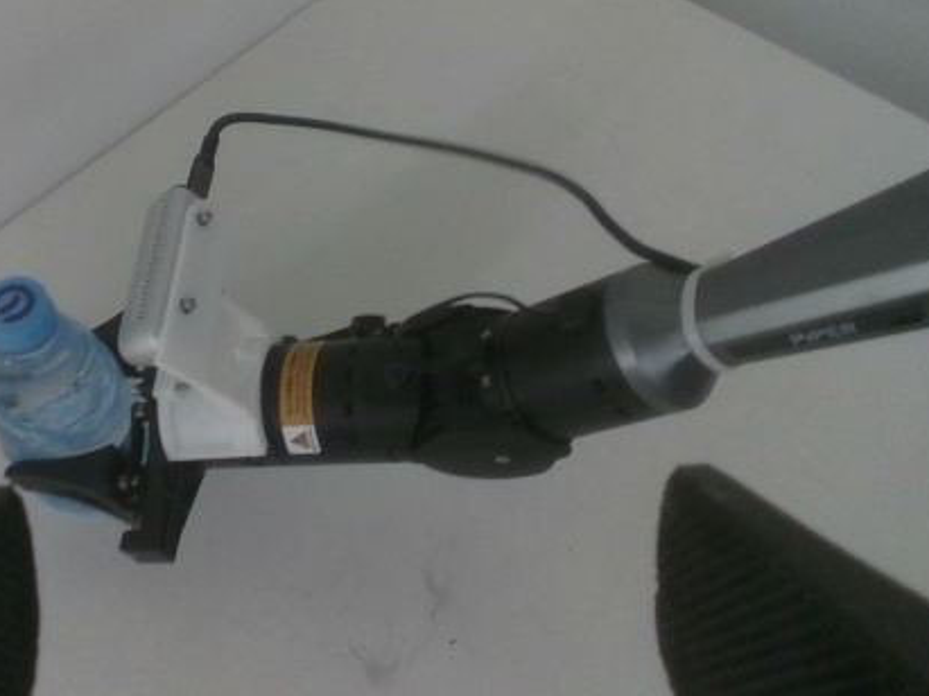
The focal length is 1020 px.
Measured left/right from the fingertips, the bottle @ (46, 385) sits 119 mm left.
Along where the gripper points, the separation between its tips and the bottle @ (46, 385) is 299 mm.
